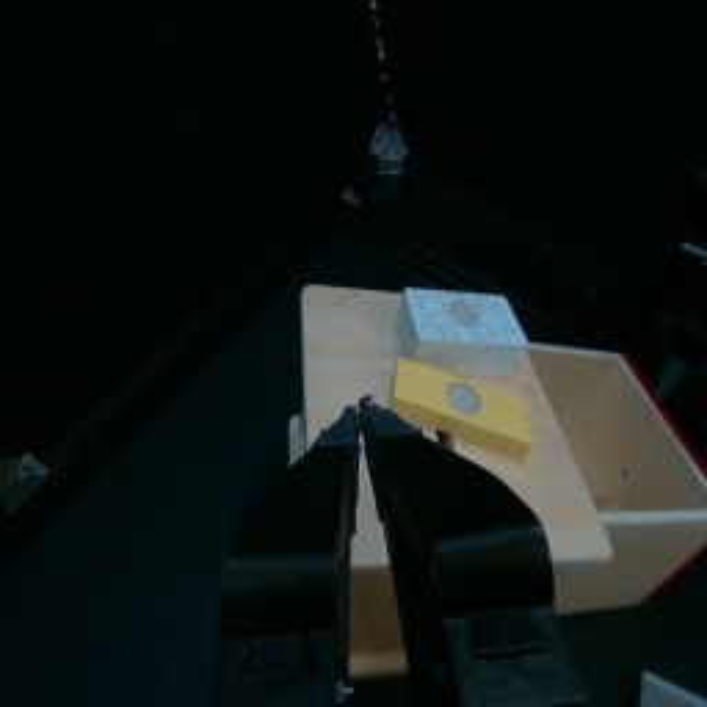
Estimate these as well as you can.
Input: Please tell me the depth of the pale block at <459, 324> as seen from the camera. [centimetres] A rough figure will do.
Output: 25 cm.
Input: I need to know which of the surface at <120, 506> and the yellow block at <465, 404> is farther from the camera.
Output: The surface at <120, 506>.
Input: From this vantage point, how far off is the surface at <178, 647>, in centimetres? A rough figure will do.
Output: 24 cm.
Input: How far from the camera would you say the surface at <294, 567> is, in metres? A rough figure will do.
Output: 0.07 m.
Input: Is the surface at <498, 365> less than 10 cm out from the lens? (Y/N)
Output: N.
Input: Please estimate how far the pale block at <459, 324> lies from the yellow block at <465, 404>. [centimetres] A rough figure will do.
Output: 4 cm.
